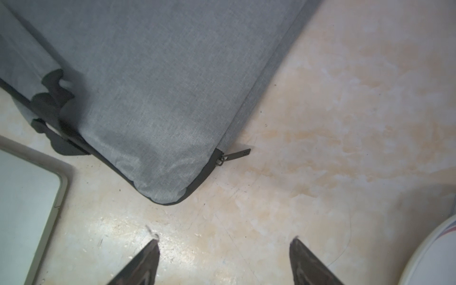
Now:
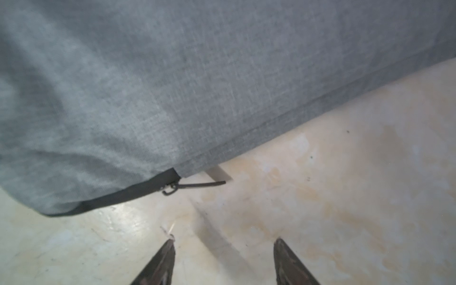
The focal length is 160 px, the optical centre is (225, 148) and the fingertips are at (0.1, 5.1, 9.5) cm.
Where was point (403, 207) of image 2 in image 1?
[337, 108]
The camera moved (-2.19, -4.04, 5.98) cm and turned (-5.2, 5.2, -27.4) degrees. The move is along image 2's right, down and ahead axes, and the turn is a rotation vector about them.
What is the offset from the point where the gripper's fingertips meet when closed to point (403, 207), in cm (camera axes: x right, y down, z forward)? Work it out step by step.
In image 1: (337, 108)
Lens distortion: small
Corrected for the turn = (337, 108) rotated by (5.2, -5.2, 27.4) degrees = (327, 146)
Parallax in x = 327 − 403 = -76 px
Pixels from centre = 327 − 225 = 102 px
Depth = (focal length × move right − pixels from centre × move ahead) ÷ parallax = (160 × (-2.19) − 102 × 5.98) ÷ (-76) = (-350.4 − 609.96) ÷ (-76) = -960.36 ÷ (-76) = 12.6 cm
Right of the camera ≈ 14.1 cm
Down from the camera ≈ 4.4 cm
Offset = (right, down, depth) − fingertips = (14.1, 4.4, 12.6) − (0.1, 5.1, 9.5) = (14.0, -0.7, 3.1) cm
If I closed now, would that point be between the fingertips? no
